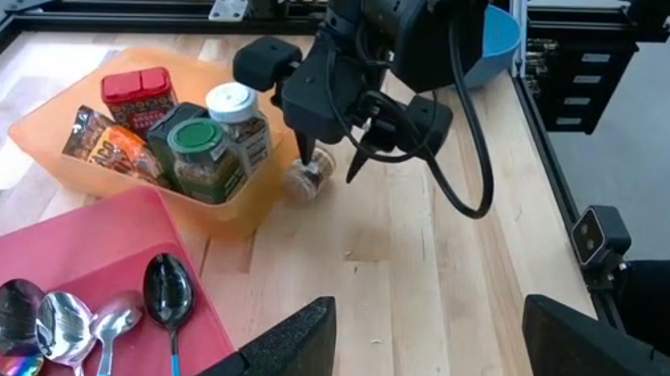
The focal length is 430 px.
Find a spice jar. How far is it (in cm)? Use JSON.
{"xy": [208, 165], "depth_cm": 36.4}
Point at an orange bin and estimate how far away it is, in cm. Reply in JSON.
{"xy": [227, 219], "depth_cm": 39.2}
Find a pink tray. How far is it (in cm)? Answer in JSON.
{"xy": [84, 253], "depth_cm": 38.4}
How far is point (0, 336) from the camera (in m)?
0.330
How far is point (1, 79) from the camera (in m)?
0.571
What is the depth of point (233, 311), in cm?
38.0
